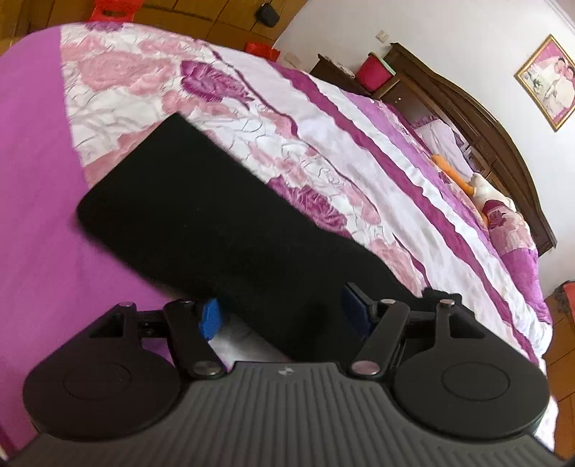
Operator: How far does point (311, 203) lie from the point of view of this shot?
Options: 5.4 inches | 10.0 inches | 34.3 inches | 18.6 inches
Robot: 10.0 inches
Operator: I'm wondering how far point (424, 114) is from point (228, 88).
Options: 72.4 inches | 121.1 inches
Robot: 72.4 inches
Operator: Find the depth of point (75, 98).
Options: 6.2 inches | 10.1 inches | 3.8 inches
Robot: 6.2 inches
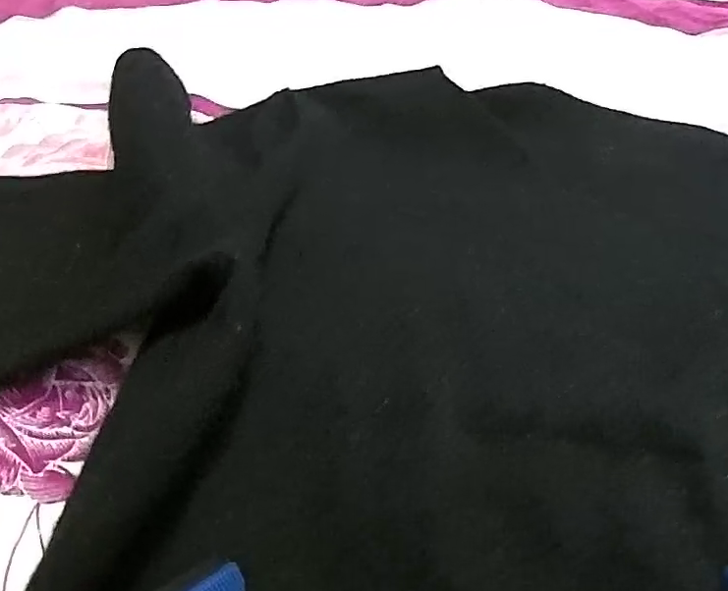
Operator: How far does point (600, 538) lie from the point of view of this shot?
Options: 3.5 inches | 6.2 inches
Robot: 6.2 inches
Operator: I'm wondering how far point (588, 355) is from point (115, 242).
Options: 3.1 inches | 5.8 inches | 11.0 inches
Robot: 5.8 inches
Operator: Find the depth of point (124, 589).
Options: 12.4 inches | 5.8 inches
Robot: 5.8 inches
